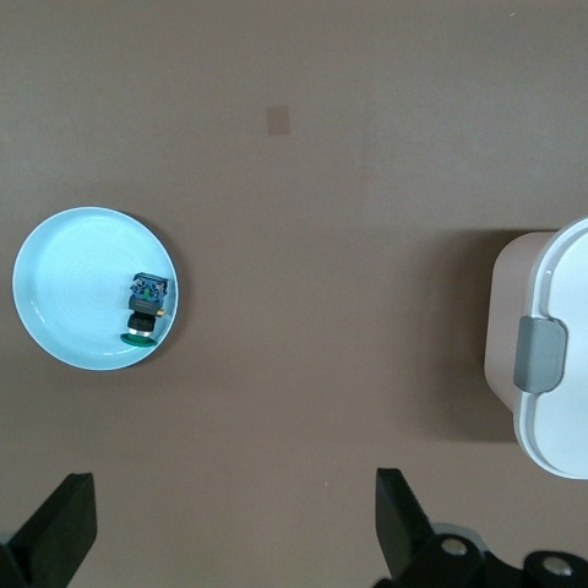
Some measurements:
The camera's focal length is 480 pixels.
does the gripper need to shift left to line up with the light blue plate at pixel column 77, row 262
Yes or no?
Answer:
Yes
Along the gripper's forward direction, how far do the fingertips have left to the large white rounded-rectangular box at pixel column 571, row 349 (mm)?
Answer:
Roughly 227 millimetres
am i left of the large white rounded-rectangular box at pixel column 571, row 349
Yes or no?
Answer:
Yes
Work out how far the light blue plate at pixel column 77, row 262 is from the camera's viewpoint. Use mm.
Answer:
Roughly 539 millimetres
According to the camera on the gripper, do we move up or down to point at the light blue plate at pixel column 77, row 262?
Answer:
Up
